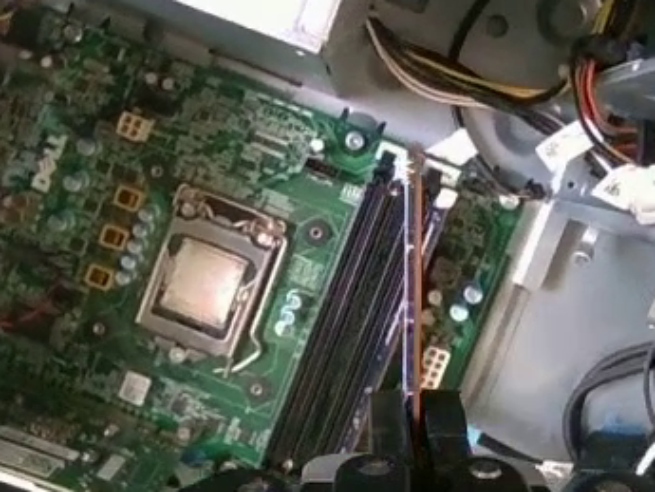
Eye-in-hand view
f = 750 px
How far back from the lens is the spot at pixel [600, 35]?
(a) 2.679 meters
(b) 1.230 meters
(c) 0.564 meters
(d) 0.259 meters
d
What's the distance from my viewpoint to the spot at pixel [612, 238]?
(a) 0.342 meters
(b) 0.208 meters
a
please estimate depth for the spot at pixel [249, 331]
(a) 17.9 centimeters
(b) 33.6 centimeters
b
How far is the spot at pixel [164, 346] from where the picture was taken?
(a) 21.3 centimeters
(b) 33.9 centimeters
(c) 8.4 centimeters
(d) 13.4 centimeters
b
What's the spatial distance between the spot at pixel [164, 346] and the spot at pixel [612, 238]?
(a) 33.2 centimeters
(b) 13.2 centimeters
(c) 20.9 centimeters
c
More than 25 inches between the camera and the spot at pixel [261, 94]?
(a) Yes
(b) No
b
